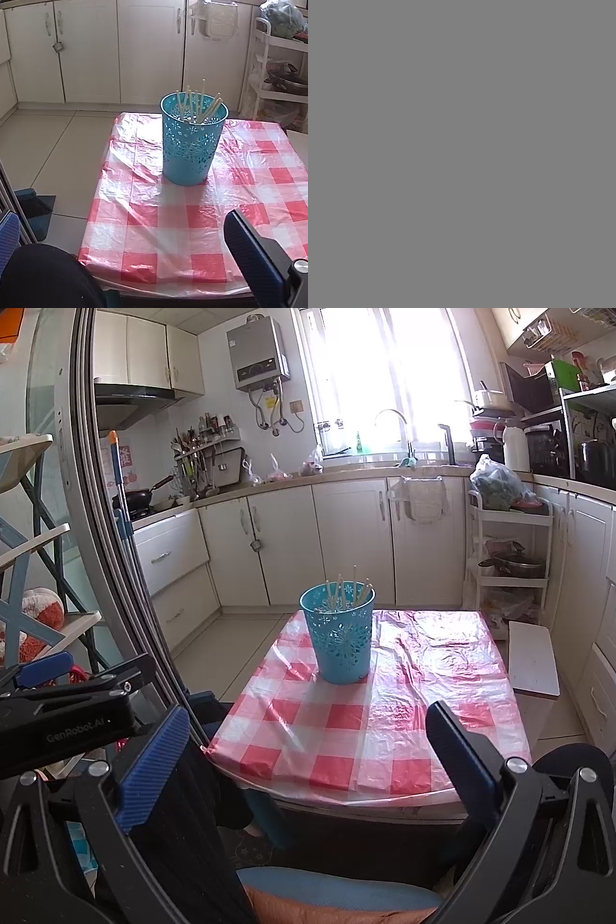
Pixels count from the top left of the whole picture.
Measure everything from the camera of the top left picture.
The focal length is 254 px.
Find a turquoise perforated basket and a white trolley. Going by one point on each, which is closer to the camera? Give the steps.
Turquoise perforated basket: at (190, 142), depth ≈ 44.3 cm
White trolley: at (281, 96), depth ≈ 109.1 cm
Comparison: 44.3 < 109.1
Answer: turquoise perforated basket
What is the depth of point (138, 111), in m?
1.590
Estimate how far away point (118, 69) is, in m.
1.450
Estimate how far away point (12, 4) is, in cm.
128.0
